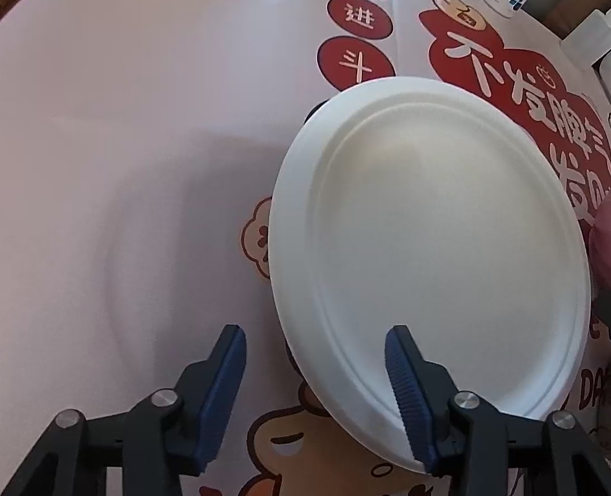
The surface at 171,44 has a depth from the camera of 17.5 centimeters.
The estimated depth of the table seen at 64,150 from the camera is 14.1 centimeters.
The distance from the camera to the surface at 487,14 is 30.2 centimeters.
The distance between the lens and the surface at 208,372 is 8.5 centimeters.
